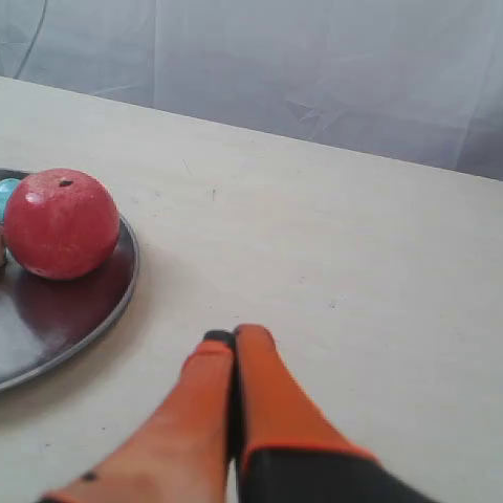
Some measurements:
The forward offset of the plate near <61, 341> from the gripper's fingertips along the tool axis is 7.6 inches.
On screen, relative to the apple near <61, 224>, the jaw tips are lower.
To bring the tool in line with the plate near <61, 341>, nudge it left.
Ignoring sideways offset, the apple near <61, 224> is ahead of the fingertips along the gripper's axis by 9.1 inches.
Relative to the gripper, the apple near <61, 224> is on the left.
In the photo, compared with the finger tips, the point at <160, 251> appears higher.
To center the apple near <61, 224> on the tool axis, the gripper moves 4.6 inches to the left and 1.8 inches down.
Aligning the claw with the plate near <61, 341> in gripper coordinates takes 4.4 inches to the left and 4.5 inches down.
